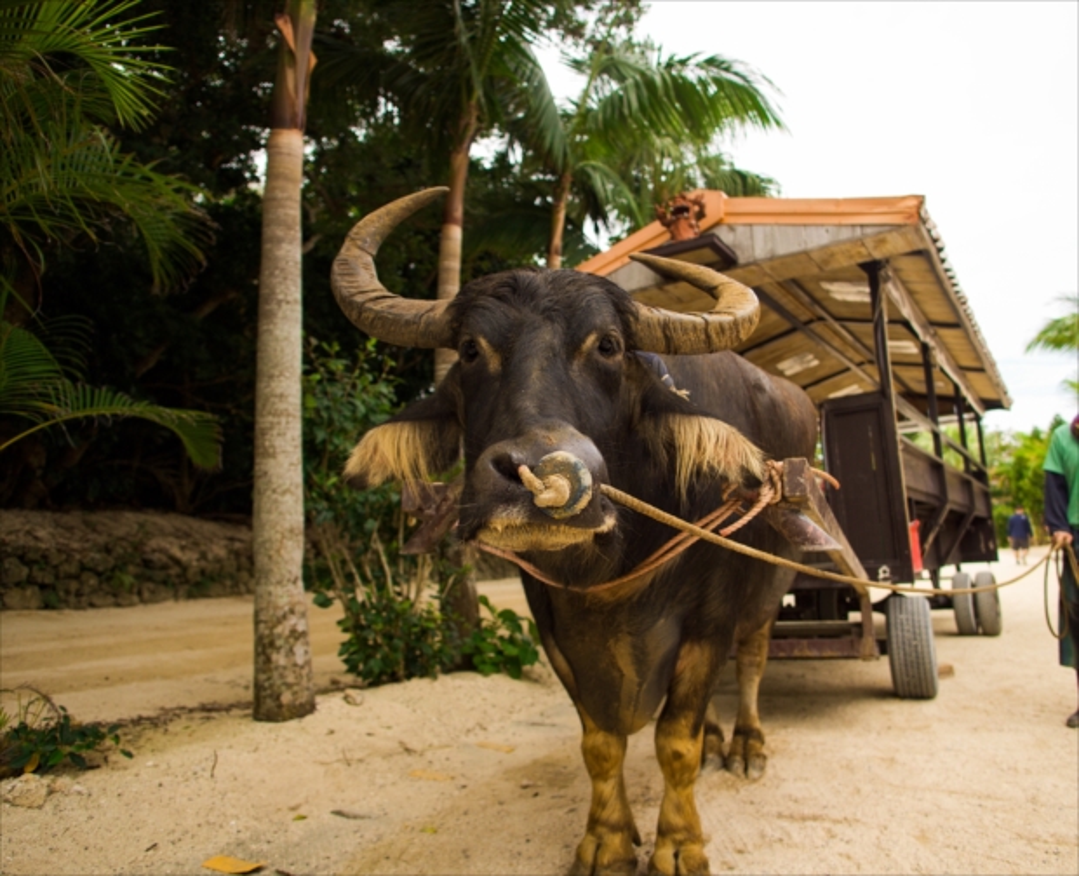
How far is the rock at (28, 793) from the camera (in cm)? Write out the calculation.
Opposite edges: (0, 790), (50, 790)
Physical size ~ 18.8 cm
Size in pixels = 50 - 0 = 50 px
Focal length ~ 860 px
Depth = focal length * physical size / size in pixels = 860 * 18.8 / 50 = 323.4 cm
